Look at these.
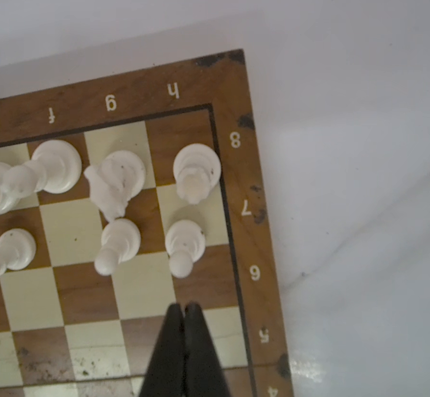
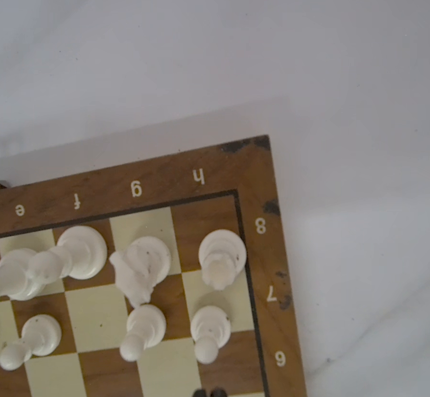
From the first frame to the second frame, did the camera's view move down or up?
up
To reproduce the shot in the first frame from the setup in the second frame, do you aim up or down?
down
